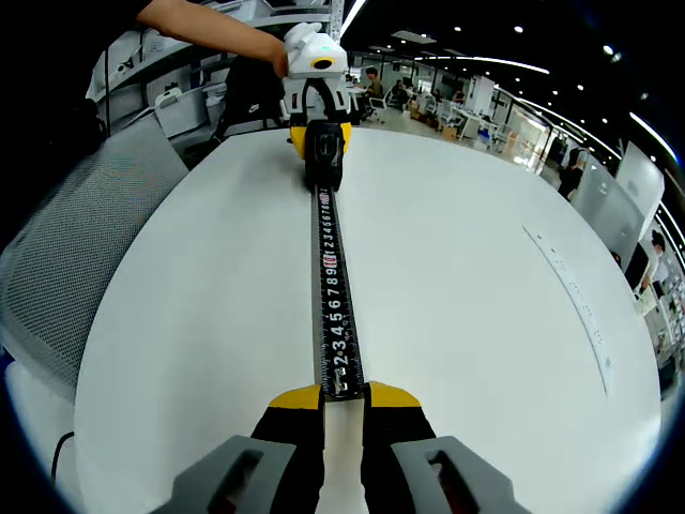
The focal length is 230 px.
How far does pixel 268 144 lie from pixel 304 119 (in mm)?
211

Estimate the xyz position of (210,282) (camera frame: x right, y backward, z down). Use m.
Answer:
(-0.112, -0.165, 0.007)

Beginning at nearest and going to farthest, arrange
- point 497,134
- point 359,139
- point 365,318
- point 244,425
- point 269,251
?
1. point 244,425
2. point 365,318
3. point 269,251
4. point 359,139
5. point 497,134

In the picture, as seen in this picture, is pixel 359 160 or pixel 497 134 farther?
pixel 497 134

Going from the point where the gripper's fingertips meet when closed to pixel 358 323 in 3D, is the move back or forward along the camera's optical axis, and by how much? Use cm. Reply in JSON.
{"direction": "forward", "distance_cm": 2.9}

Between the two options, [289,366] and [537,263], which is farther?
[537,263]

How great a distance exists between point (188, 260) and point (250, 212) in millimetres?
88

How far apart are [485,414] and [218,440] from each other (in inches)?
6.83

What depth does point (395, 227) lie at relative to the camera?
0.23 m

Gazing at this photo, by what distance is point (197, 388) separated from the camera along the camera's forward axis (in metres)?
0.11

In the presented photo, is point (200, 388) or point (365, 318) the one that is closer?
point (200, 388)

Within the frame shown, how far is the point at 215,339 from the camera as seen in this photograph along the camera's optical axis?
0.14 metres

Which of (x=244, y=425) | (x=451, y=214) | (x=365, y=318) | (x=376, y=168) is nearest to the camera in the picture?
(x=244, y=425)

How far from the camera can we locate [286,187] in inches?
10.74

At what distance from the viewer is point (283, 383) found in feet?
0.40

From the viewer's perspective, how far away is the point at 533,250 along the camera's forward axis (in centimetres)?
24.3

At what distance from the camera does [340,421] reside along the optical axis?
111 mm

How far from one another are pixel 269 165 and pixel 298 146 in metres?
0.09

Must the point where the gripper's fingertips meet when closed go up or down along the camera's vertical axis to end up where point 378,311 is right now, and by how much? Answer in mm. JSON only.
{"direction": "up", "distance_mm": 34}

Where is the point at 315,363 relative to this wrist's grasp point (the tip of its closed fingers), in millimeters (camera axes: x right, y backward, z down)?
(-23, -8, -5)

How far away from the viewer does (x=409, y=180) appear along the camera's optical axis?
313 mm

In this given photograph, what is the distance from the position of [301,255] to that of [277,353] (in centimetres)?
8.9

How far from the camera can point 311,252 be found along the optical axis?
19.5 centimetres

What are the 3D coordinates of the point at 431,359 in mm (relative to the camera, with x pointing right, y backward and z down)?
(60, -140, 59)

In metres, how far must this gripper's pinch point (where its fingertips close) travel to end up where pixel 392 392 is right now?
0.04

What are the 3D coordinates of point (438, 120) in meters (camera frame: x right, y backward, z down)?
(1.853, -3.484, -3.043)

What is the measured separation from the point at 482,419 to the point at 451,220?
0.22 m
